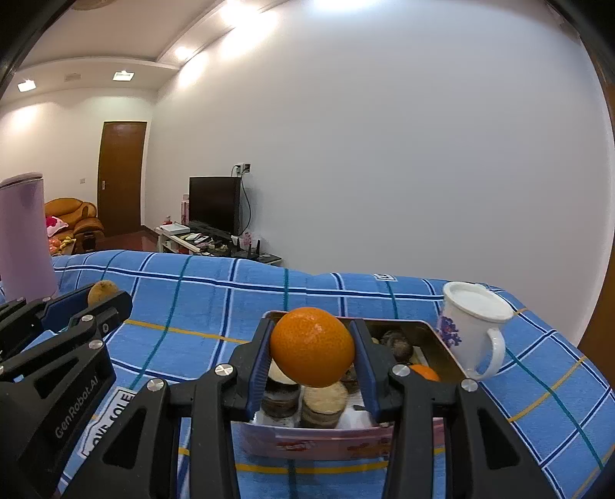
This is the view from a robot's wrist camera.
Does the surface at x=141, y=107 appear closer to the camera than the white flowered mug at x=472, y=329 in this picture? No
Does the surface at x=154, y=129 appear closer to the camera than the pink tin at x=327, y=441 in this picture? No
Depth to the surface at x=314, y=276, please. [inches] 13.5 in
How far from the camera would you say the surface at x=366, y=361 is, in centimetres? 8.6 cm
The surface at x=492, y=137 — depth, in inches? 29.8 in
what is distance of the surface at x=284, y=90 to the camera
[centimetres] 136.8 cm
